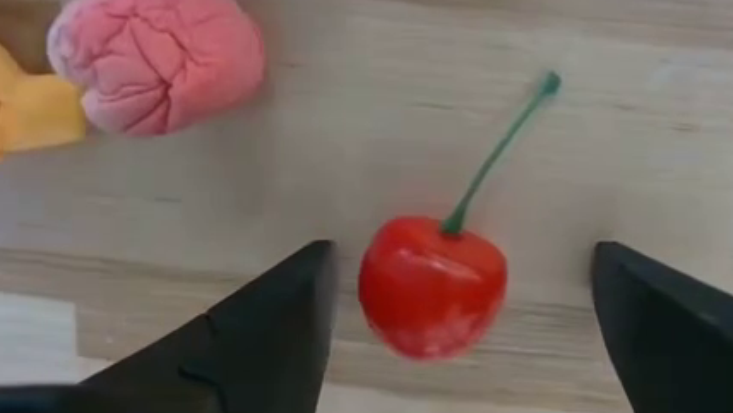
From where the picture was taken, the point at 302,388 is about 3.4 inches away.
Checking the point at 367,101 against the point at 290,335, the one with less depth is the point at 290,335.
From the viewpoint of this photo, the point at 422,215 is 4.3 inches away.
The camera sees the point at 100,259 at a depth of 4.9 inches.
A straight line from the point at 367,101 to the point at 523,269 would be 1.8 inches long.
